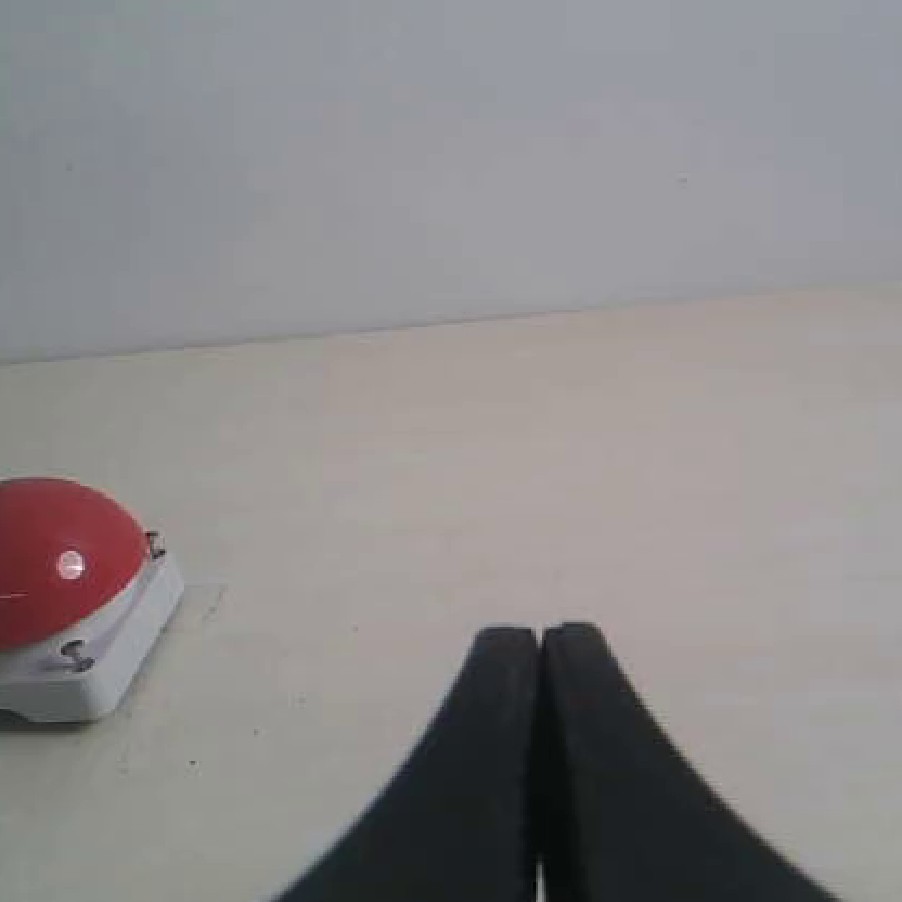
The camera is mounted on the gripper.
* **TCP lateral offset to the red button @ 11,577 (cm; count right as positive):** -18.4
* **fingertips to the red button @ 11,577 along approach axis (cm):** 24.2
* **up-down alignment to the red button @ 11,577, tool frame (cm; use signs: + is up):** -11.9
